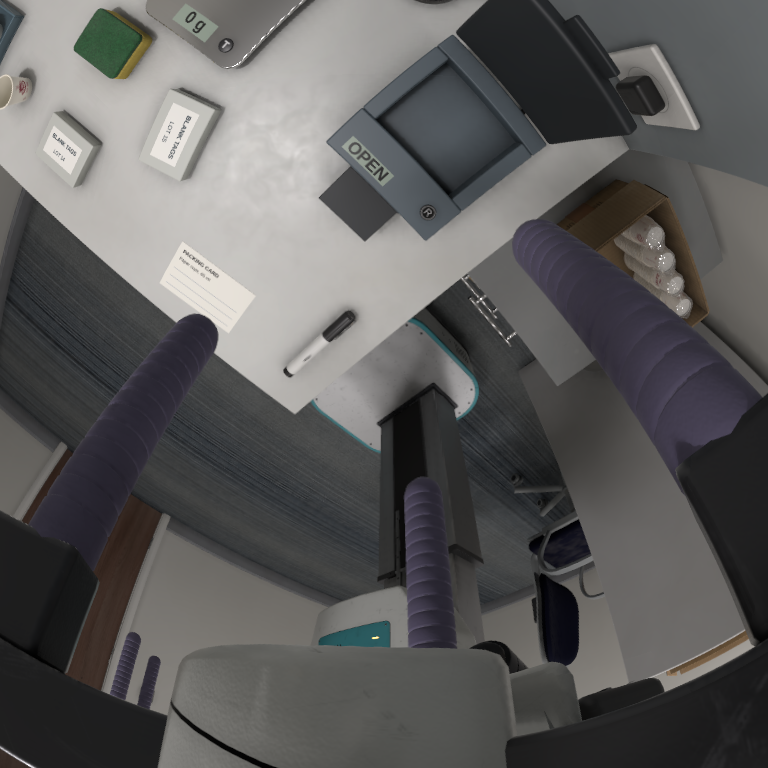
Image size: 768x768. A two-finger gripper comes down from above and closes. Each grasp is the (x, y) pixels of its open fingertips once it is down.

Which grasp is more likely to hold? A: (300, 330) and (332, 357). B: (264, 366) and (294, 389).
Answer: A

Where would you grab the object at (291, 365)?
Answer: [[308, 334], [328, 351]]

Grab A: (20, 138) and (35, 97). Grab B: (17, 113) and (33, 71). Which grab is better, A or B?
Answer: B

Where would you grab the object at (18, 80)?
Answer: [[20, 116], [28, 63]]

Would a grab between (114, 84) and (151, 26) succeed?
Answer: Yes

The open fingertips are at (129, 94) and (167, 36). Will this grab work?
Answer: No

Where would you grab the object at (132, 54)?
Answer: [[99, 73], [133, 12]]

